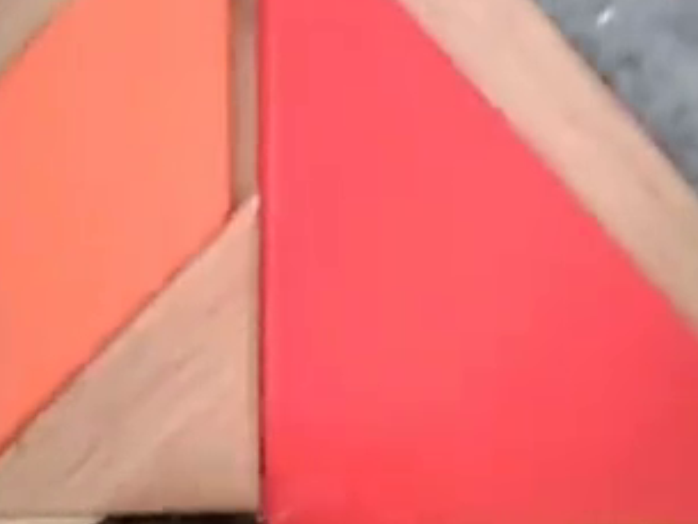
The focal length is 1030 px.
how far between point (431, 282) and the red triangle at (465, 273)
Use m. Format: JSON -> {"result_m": 0.004}
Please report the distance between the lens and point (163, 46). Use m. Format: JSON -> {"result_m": 0.103}
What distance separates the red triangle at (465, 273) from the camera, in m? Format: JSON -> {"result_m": 0.112}
